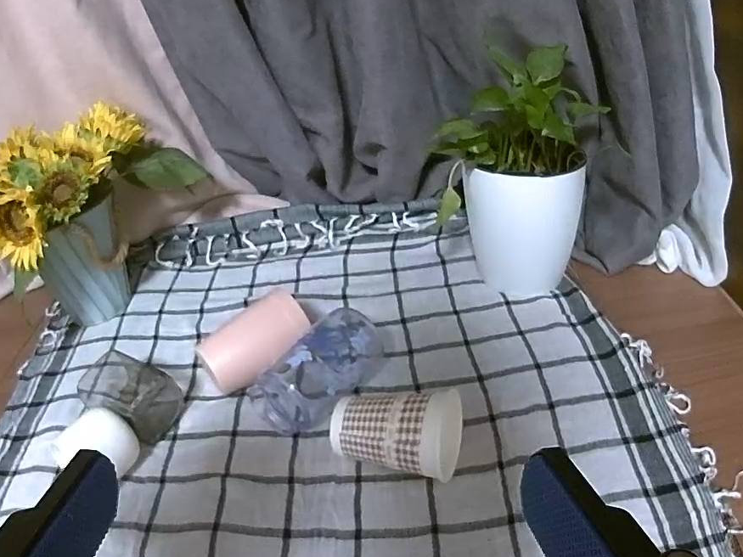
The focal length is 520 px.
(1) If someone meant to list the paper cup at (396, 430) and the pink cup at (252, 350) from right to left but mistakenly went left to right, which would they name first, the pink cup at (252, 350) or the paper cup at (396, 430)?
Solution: The pink cup.
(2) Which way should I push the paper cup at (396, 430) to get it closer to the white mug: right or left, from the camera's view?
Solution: Left.
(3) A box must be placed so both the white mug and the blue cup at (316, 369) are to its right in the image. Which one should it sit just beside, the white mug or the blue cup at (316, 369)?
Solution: The white mug.
